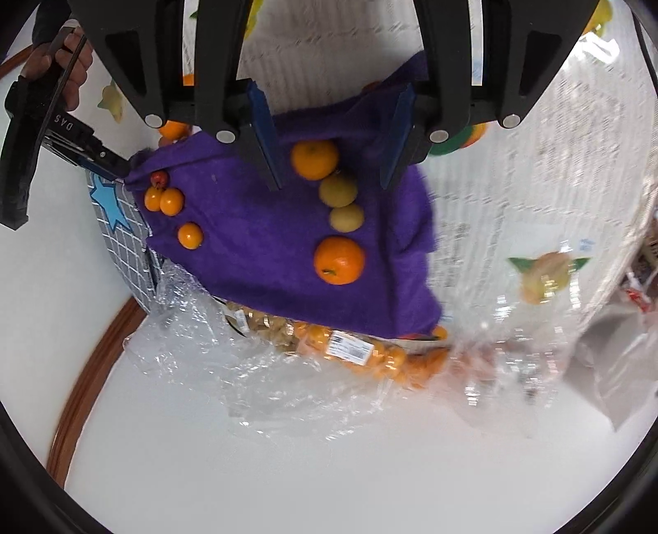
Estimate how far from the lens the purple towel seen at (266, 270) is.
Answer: Its depth is about 30.2 cm.
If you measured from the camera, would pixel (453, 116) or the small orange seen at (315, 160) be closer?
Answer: Pixel (453, 116), it seems.
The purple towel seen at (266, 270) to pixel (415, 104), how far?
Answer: I'd say 26.9 cm.
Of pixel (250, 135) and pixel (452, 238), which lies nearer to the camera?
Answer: Pixel (250, 135) is in front.
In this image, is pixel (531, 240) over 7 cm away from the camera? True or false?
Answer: true
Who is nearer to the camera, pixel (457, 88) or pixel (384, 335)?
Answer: Pixel (457, 88) is closer.
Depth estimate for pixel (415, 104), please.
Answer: Approximately 6.5 cm.
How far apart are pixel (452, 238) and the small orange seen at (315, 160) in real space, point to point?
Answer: Around 12.4 cm, point to point.
